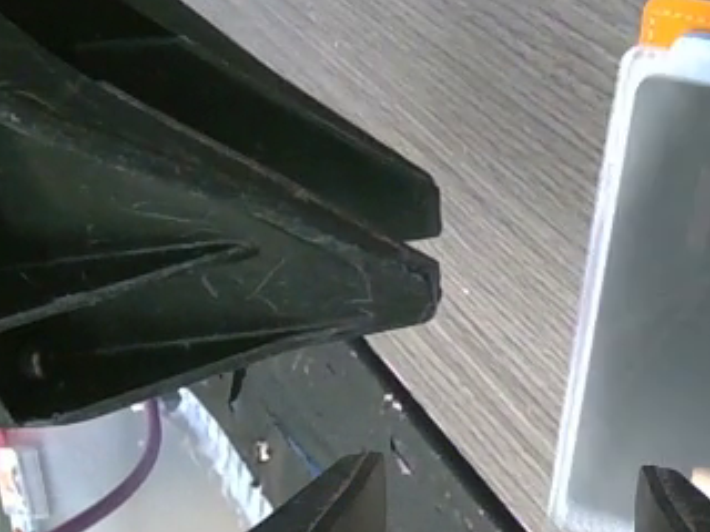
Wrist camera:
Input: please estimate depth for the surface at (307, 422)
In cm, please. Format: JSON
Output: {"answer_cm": 36.8}
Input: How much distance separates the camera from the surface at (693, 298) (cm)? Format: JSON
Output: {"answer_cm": 16.9}
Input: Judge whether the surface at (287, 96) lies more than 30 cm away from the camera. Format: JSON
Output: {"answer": false}
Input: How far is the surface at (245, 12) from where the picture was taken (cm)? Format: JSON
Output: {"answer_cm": 37.2}
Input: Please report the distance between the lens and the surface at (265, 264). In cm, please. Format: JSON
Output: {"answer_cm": 17.5}
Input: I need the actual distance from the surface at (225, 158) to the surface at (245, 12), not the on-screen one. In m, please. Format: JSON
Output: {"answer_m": 0.219}
